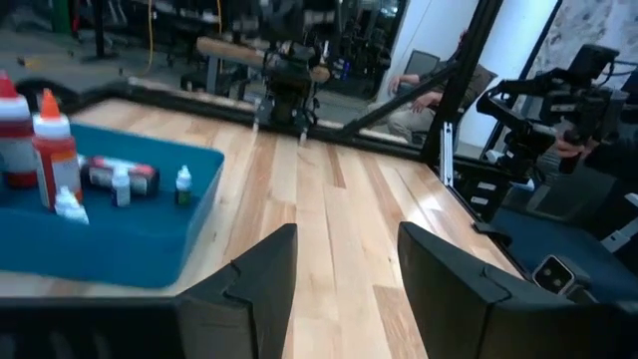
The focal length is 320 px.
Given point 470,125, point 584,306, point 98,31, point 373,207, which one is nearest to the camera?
point 584,306

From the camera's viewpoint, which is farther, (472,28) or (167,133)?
(472,28)

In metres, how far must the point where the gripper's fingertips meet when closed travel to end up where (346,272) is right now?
0.272

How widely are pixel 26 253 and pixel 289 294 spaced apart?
27.8cm

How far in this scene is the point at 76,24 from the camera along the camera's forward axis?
4.097 m

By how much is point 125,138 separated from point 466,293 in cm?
42.4

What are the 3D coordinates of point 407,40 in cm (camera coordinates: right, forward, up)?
(112.9, 423.3, 187.3)

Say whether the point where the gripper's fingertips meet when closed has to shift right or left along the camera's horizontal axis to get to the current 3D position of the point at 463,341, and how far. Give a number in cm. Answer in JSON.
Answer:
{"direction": "right", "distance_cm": 1.9}

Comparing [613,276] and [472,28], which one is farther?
[613,276]

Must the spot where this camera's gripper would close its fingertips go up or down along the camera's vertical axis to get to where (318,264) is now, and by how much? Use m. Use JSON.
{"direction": "down", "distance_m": 0.075}

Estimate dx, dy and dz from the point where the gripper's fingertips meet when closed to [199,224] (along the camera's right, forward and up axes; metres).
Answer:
(-0.137, 0.227, -0.025)

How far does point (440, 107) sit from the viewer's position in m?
0.746

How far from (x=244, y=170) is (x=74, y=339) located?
1.666 ft

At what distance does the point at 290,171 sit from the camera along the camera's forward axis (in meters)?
0.571

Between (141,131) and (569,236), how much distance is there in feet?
5.322

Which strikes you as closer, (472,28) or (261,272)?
(261,272)

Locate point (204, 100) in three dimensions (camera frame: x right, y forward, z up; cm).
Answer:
(-28.3, 78.1, 20.0)

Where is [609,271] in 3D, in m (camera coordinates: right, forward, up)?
(1.048, 1.163, -0.324)

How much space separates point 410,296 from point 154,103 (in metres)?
0.760

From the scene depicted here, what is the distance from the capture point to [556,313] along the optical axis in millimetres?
43

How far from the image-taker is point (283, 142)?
0.693 metres

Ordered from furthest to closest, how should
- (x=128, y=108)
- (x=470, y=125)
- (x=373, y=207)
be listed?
(x=470, y=125)
(x=128, y=108)
(x=373, y=207)

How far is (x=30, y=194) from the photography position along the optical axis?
1.146ft

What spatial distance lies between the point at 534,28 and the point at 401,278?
3.163 metres

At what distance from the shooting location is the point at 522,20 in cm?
278.8

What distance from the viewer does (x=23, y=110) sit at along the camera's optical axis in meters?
0.334

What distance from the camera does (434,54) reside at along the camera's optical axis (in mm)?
4318
